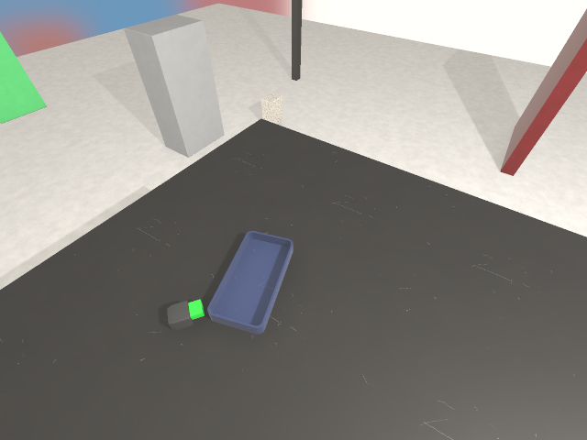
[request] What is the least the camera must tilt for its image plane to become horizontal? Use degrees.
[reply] 43
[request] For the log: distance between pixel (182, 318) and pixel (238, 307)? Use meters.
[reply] 0.065
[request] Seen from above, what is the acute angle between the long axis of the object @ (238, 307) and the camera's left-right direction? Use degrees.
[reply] 74
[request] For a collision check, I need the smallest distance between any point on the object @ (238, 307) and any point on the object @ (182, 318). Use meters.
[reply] 0.006
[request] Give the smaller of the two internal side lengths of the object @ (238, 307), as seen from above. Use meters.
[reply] 0.065
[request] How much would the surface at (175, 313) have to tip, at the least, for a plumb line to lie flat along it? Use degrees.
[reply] 87
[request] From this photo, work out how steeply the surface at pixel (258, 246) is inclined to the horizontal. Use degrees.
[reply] 0
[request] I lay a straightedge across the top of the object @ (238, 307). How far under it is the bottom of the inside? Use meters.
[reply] 0.015
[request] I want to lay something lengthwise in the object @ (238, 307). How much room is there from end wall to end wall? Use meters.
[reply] 0.129
